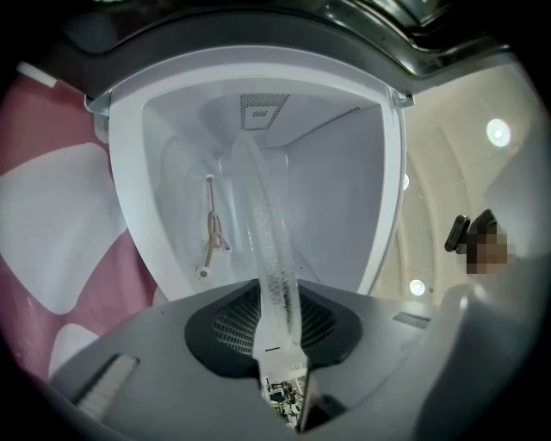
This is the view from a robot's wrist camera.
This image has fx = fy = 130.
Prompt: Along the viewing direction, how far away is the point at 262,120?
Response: 17.6 cm

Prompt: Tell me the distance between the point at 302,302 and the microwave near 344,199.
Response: 13.2 cm

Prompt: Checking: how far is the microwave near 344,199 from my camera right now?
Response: 15.3 cm

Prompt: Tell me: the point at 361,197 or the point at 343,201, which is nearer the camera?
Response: the point at 361,197

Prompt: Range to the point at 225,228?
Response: 27.0 cm

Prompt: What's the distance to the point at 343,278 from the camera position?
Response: 17.0 cm

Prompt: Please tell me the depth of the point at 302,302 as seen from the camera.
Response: 8.1 cm

